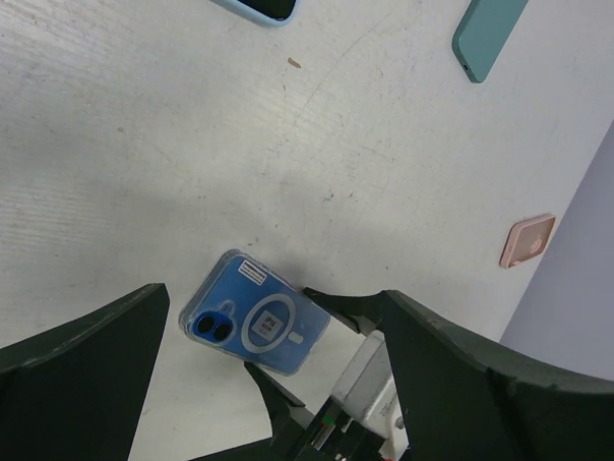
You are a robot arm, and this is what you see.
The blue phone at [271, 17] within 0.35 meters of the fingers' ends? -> Yes.
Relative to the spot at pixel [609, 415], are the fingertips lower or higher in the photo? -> Higher.
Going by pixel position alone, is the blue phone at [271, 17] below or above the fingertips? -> Above.
